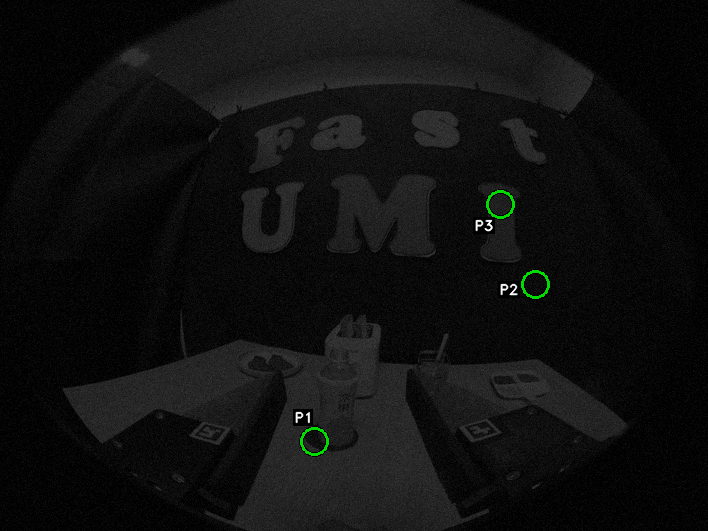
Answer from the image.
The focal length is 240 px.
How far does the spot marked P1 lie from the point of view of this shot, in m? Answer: 0.279 meters
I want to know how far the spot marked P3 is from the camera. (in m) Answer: 0.667 meters
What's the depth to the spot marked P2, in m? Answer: 0.622 meters
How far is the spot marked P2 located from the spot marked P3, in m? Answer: 0.317 meters
